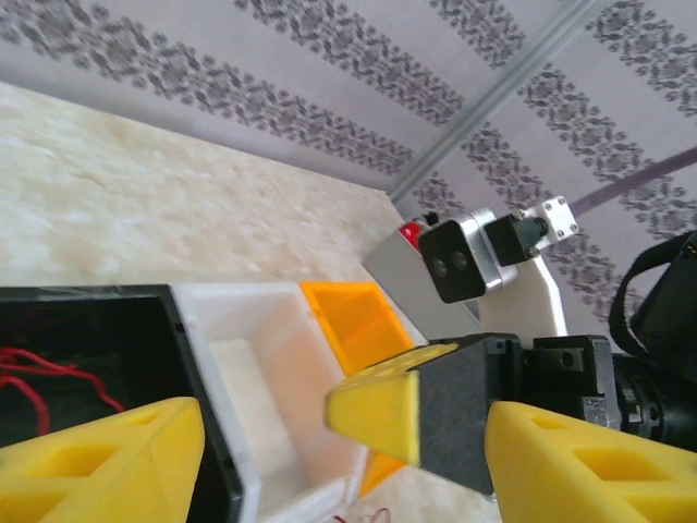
### If this photo were flipped top-to-bottom, on which side of centre would the black plastic bin at (124, 332) be: right or left?
Left.

### To move the black plastic bin at (124, 332) away from the middle of the image, do I slide it right or left?
Left.

